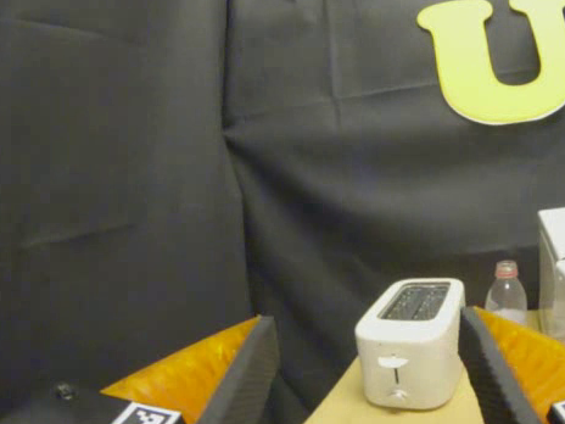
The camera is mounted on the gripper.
How far off is point column 397, row 347 from whoever took this picture (m)? Leave out the unit.
=> 0.480
depth check: point column 185, row 111 vs the white toaster near column 410, row 342, which is farther
=> point column 185, row 111
i need the depth for point column 525, row 288
Give it in m. Leave out the unit.
=> 0.702
Please identify which of point column 546, row 141 and point column 296, row 403 is nearest the camera.
=> point column 546, row 141
Is point column 484, row 207 more than 0.4m from where the picture was taken?
=> Yes.
Would point column 207, row 229 be more than 0.3m from the camera in this shot?
=> Yes.
